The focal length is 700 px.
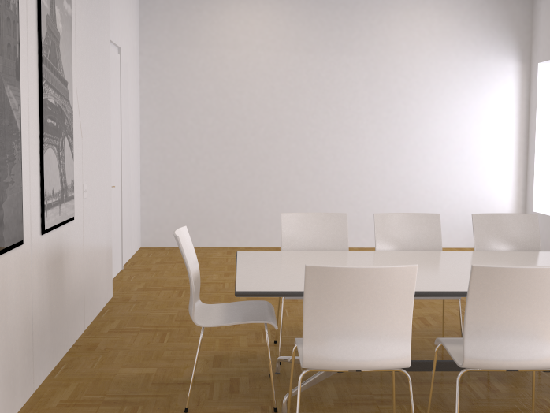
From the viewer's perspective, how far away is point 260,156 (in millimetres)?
9279

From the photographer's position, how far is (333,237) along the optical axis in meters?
4.94

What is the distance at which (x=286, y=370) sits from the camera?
4421 mm

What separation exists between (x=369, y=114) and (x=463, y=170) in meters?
1.48

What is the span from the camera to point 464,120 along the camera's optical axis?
9.36 m

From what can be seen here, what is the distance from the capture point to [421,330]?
5374 mm

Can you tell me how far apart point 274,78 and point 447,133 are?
243 centimetres

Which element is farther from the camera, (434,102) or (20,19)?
(434,102)

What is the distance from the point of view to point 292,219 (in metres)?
4.96

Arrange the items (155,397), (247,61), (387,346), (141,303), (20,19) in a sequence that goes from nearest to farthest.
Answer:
(387,346)
(20,19)
(155,397)
(141,303)
(247,61)

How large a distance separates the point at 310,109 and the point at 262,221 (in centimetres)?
162

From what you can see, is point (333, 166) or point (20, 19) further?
point (333, 166)

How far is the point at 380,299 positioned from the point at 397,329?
0.17 m

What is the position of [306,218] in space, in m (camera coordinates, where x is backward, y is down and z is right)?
(-4.98, 0.09, 0.22)

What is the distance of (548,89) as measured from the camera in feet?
30.0

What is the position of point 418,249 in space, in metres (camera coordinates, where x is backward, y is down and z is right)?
(-4.97, 0.30, 1.01)

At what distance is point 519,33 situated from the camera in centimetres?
929

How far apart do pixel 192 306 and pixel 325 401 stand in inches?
36.6

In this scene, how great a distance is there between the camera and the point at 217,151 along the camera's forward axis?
9.25m

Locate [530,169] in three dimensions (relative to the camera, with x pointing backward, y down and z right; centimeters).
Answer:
(-936, -50, 340)

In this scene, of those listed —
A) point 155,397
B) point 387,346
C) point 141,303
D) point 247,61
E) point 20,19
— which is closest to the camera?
point 387,346

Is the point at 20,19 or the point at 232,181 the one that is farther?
the point at 232,181

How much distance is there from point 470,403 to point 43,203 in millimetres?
2690
